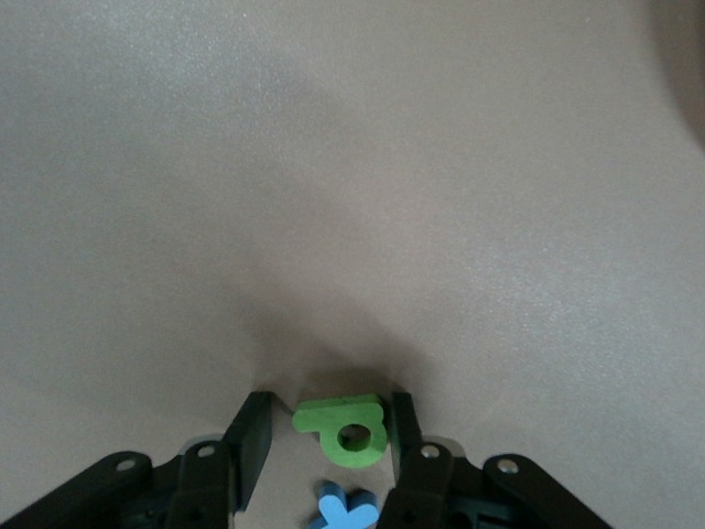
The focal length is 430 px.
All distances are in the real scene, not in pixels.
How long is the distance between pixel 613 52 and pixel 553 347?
99mm

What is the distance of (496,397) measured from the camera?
0.152 m

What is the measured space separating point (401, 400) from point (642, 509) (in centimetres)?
10.1

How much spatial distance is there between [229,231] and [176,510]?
0.279ft

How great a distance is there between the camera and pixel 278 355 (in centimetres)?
15.0

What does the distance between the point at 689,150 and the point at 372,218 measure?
0.107 m

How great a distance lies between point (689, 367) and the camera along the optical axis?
150 millimetres

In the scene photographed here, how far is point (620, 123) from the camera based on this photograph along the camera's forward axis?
138 mm

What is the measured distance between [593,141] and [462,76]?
4.8 cm

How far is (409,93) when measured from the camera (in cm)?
13.7

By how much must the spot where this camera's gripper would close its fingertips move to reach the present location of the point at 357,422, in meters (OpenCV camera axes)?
(0.011, -0.011, -0.021)

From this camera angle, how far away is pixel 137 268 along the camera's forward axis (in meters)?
0.146

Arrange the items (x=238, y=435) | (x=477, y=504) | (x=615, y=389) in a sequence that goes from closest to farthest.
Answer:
(x=477, y=504), (x=238, y=435), (x=615, y=389)

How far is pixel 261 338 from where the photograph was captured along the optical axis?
149 millimetres

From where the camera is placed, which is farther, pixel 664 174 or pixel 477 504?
pixel 664 174

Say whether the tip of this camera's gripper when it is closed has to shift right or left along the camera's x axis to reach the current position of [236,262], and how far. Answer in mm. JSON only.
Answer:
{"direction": "left", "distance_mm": 30}

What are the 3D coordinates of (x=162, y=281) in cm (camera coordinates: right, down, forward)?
(-6.7, 0.4, 14.6)

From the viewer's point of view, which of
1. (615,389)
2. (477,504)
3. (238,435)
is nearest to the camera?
(477,504)

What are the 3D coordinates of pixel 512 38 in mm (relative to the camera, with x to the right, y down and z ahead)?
(50, -74, 135)

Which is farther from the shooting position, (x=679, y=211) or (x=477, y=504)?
(x=679, y=211)

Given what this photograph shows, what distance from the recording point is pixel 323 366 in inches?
5.91

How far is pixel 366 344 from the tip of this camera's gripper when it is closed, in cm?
4.1

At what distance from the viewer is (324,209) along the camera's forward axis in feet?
0.468

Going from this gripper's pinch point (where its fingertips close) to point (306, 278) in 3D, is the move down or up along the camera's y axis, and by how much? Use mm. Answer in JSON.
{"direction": "up", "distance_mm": 59}

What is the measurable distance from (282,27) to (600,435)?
0.586ft

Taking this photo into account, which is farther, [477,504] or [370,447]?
[370,447]

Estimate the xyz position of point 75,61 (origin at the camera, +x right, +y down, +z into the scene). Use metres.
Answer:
(-0.090, -0.067, 0.136)
